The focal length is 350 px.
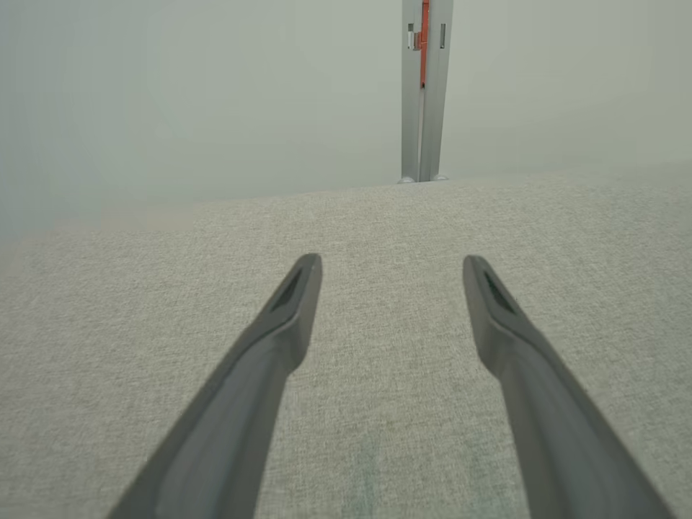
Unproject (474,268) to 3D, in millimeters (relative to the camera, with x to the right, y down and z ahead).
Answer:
(37, 3, 98)

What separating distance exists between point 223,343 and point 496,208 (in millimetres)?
251

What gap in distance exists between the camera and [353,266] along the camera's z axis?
0.844 ft

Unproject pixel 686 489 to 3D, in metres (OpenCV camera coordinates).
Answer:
(0.140, 0.096, 0.129)

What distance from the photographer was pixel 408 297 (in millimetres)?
226

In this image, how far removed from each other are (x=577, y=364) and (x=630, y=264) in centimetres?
11.0

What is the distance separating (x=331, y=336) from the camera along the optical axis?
20.7 cm

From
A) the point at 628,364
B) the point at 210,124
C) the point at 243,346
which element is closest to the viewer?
the point at 243,346

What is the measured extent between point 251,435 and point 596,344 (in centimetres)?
19.8

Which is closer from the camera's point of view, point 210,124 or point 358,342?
point 358,342

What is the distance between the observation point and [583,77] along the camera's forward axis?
590 millimetres

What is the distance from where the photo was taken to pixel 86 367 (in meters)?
0.21

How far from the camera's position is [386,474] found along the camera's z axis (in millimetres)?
149

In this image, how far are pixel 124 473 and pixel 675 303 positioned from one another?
314mm

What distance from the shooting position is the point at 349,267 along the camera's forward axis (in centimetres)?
25.6

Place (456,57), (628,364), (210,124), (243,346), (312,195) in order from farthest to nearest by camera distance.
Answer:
(210,124)
(456,57)
(312,195)
(628,364)
(243,346)

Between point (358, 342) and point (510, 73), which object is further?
point (510, 73)

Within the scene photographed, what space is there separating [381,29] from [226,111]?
28.5cm

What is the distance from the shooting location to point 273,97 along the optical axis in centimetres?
58.8

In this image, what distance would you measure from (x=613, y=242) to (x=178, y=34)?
624 mm

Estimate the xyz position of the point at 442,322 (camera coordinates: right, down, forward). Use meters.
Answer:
(0.058, 0.038, 0.207)

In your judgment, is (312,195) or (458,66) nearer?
(312,195)

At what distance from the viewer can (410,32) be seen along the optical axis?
1.773ft
